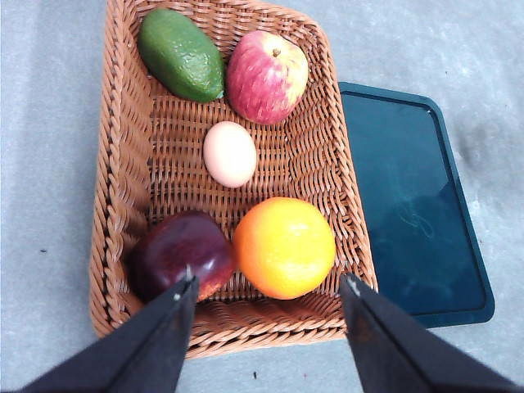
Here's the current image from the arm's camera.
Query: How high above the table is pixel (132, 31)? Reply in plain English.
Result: Relative to the table, the height of pixel (132, 31) is 1.9 in.
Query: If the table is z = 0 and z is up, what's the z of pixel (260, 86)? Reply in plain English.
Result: Pixel (260, 86) is 2.7 in above the table.
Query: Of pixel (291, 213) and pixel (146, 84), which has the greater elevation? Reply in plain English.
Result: Of pixel (291, 213) and pixel (146, 84), pixel (291, 213) is higher.
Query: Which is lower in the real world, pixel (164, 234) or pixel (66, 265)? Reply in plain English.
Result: The one that's lower is pixel (66, 265).
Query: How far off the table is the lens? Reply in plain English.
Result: The camera is 12.0 in above the table.
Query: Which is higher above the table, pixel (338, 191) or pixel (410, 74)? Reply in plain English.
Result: The one that's higher is pixel (338, 191).
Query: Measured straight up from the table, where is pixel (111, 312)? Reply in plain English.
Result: Pixel (111, 312) is 2.6 in above the table.
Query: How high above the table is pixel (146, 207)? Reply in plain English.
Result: Relative to the table, the height of pixel (146, 207) is 0.6 in.
